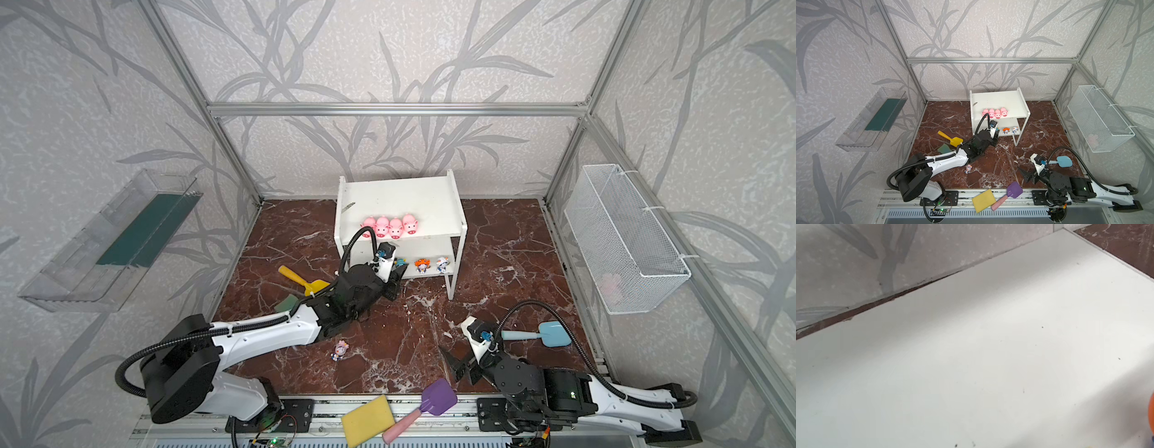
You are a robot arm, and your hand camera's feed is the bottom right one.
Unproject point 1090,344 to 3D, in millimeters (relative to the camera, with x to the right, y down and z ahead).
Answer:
(66, 5, 167)

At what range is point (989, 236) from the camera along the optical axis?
57.4cm

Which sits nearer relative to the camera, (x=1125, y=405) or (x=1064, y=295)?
(x=1125, y=405)

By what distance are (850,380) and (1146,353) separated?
0.523 ft

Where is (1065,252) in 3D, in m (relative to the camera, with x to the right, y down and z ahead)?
(0.073, -0.062, 0.234)

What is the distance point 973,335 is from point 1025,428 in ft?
0.220

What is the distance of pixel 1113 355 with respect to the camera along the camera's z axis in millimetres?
157

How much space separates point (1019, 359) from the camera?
170 millimetres

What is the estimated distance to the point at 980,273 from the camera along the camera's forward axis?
0.762 feet

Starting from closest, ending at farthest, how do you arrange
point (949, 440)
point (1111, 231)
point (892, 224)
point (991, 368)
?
point (949, 440) < point (991, 368) < point (892, 224) < point (1111, 231)

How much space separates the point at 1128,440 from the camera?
0.125 m

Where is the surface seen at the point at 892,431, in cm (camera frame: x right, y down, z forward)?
(-3.5, 4.1, 15.7)

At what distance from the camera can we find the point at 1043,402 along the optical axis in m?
0.148

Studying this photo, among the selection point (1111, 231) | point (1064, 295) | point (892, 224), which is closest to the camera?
point (1064, 295)

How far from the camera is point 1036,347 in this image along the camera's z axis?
0.570 ft

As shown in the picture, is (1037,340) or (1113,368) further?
(1037,340)

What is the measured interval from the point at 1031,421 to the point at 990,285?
0.105m

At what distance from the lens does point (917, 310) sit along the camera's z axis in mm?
215

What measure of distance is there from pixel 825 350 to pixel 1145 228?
58.0cm

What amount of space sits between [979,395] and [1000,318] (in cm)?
5.4

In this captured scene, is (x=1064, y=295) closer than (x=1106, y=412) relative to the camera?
No

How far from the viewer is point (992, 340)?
0.184 metres
